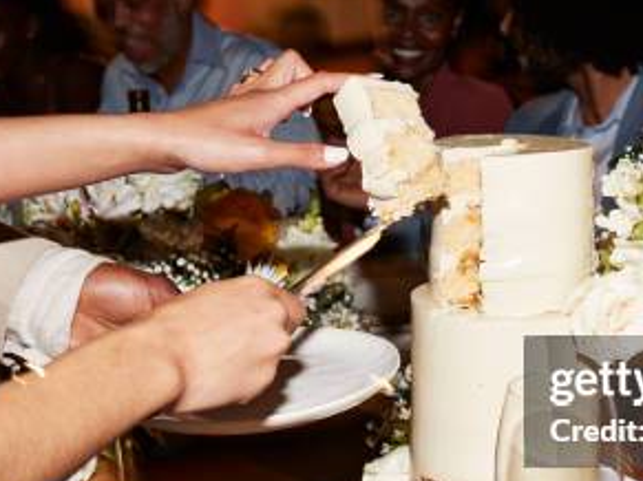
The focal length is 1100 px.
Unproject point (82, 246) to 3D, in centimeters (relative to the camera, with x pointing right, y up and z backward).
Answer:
(-44, -1, -207)

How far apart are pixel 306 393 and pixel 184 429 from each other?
20 cm

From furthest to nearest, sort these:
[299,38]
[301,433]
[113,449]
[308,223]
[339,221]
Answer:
1. [299,38]
2. [339,221]
3. [308,223]
4. [301,433]
5. [113,449]

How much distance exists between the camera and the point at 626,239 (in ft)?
4.21

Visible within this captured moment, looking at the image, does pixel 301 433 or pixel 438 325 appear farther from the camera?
pixel 301 433

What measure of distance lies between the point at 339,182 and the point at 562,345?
1.50m

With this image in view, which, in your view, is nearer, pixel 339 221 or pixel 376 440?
pixel 376 440

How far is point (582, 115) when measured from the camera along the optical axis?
3.26 metres

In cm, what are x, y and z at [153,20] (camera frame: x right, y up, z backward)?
(-63, 83, -420)

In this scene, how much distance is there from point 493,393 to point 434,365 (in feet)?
0.27

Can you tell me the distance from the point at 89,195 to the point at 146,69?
90.6 inches

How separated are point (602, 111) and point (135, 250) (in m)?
1.64

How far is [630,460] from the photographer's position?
153 centimetres

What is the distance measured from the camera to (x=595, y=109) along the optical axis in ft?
10.4

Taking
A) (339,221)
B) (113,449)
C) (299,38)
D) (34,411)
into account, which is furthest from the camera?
(299,38)

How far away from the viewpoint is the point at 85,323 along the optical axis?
4.81 ft

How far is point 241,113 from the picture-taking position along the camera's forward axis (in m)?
1.42

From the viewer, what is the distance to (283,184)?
3461 mm

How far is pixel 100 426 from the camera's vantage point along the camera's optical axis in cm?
84

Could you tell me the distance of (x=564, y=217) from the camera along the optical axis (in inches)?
47.6

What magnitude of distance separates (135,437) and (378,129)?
0.74m

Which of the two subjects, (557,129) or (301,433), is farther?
(557,129)

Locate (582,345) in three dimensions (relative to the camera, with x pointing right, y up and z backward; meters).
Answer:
(0.28, -0.11, -1.16)
